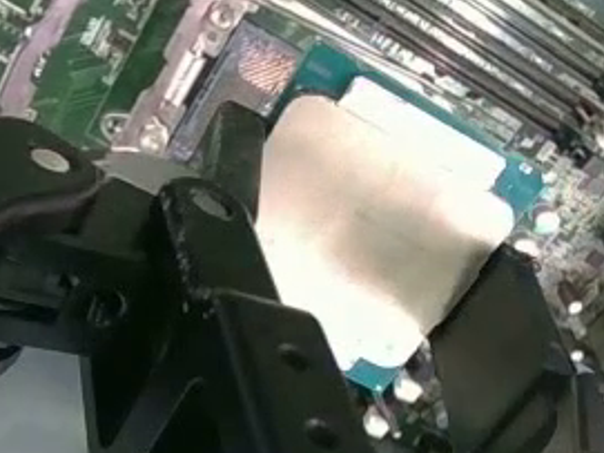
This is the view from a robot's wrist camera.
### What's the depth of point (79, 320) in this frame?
4.1 inches.

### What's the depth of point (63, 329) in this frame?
4.1 inches.

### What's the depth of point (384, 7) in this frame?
10.7 inches.

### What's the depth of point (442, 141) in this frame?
5.5 inches.

